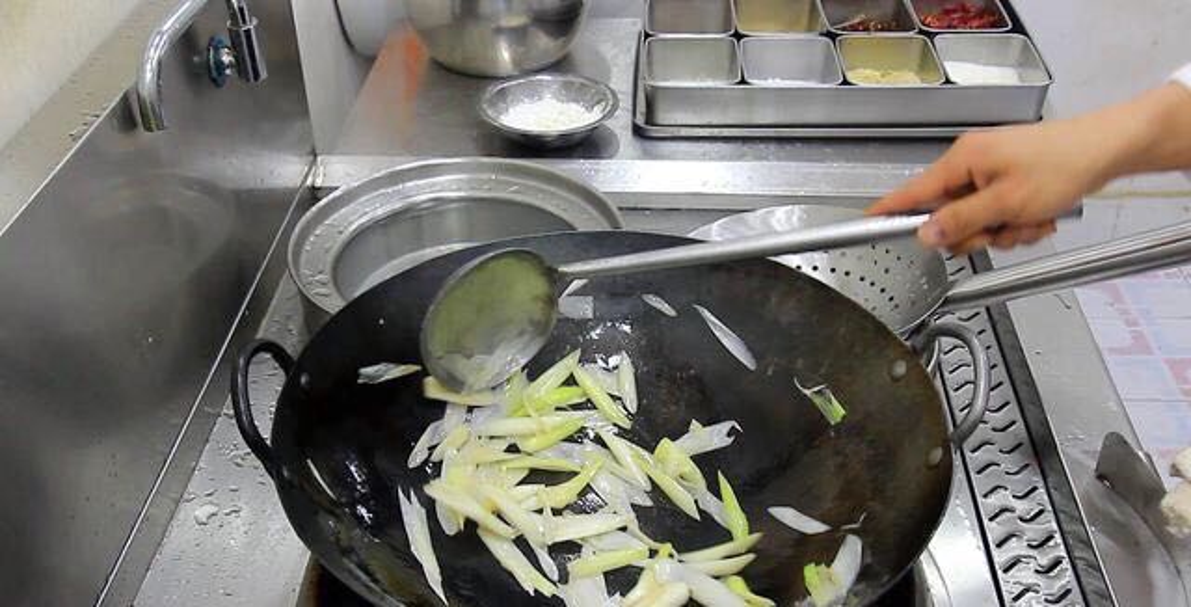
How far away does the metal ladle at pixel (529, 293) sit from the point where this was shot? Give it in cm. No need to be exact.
99 cm
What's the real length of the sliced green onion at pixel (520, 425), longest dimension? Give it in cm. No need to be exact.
6 cm
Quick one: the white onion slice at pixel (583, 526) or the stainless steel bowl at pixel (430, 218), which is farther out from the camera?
the stainless steel bowl
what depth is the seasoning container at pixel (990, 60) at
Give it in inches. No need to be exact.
56 in
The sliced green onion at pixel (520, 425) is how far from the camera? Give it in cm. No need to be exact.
100 cm
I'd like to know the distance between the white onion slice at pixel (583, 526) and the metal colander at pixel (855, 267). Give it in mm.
321 mm
